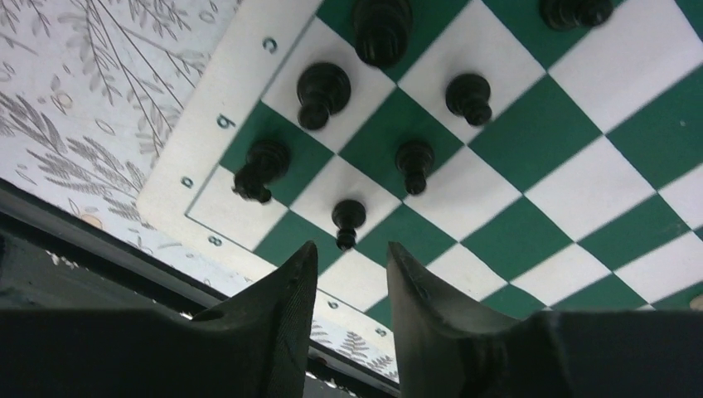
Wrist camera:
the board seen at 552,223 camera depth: 16 centimetres
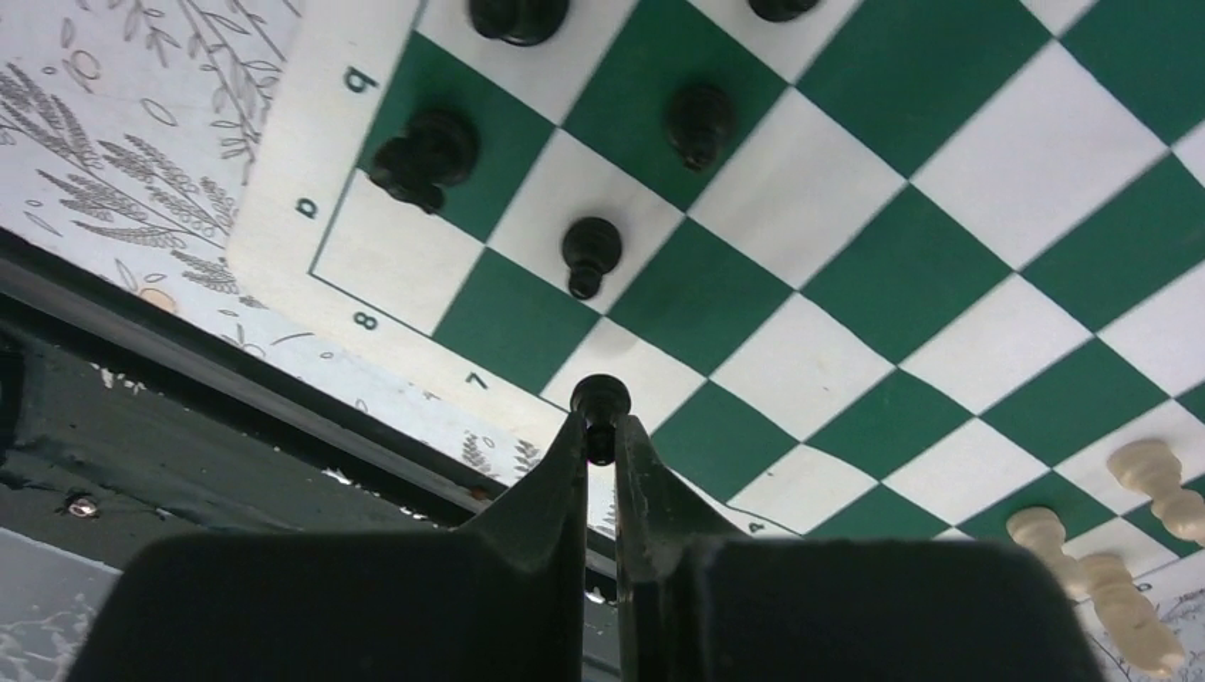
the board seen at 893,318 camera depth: 16 centimetres
